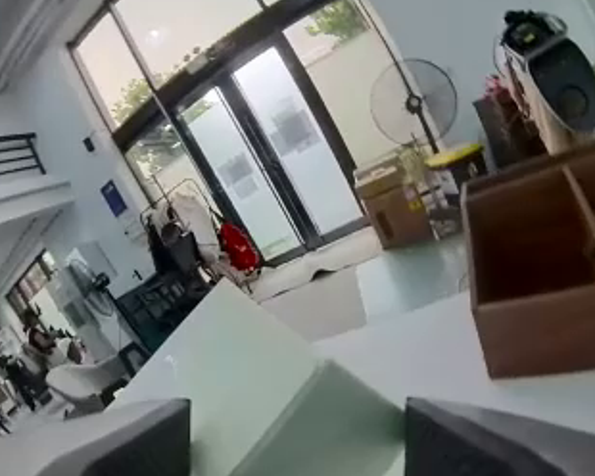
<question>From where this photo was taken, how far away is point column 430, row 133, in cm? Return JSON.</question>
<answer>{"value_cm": 254}</answer>
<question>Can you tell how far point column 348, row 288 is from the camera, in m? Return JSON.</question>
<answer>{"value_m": 2.19}</answer>
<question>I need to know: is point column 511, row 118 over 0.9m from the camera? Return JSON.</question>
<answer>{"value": true}</answer>
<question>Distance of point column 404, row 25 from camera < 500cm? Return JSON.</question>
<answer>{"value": true}</answer>
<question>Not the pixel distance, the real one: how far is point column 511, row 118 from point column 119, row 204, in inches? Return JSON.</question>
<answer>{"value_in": 169}</answer>
